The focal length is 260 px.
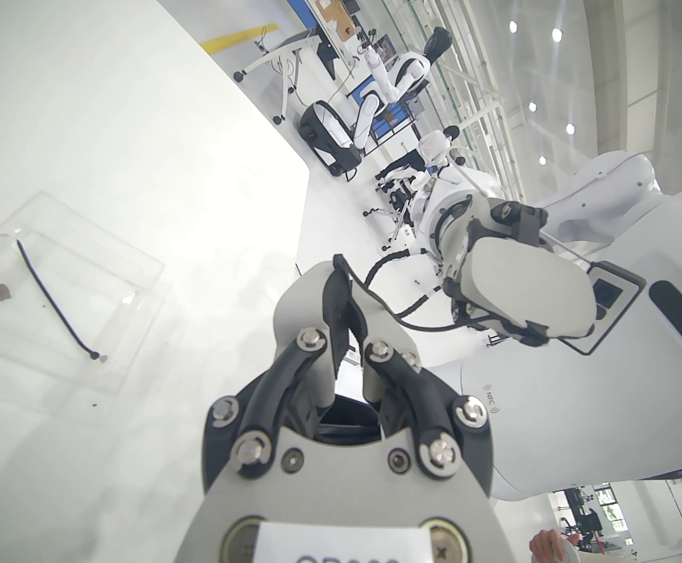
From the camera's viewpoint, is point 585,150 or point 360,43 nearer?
point 360,43

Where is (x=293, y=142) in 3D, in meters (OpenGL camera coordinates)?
(-0.509, 1.322, -2.387)

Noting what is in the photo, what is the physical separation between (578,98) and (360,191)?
13.292 feet

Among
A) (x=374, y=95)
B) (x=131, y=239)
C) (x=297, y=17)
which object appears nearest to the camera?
(x=131, y=239)

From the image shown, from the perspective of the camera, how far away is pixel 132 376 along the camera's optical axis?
0.189m

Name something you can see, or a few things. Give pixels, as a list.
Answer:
- zip tie [396, 316]

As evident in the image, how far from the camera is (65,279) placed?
17.9 centimetres

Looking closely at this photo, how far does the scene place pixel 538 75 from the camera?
4068 mm

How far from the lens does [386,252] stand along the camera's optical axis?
10.981 ft

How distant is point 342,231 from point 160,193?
2.296 metres

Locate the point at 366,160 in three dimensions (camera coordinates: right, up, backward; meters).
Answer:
(0.315, 2.023, -4.230)

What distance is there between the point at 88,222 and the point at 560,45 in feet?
19.250

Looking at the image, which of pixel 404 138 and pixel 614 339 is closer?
pixel 614 339

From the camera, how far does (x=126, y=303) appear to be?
20.7cm

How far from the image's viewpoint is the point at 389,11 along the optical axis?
4.160 meters

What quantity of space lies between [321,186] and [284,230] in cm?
230.4

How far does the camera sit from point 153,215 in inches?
10.25

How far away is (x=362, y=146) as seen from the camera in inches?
108.19
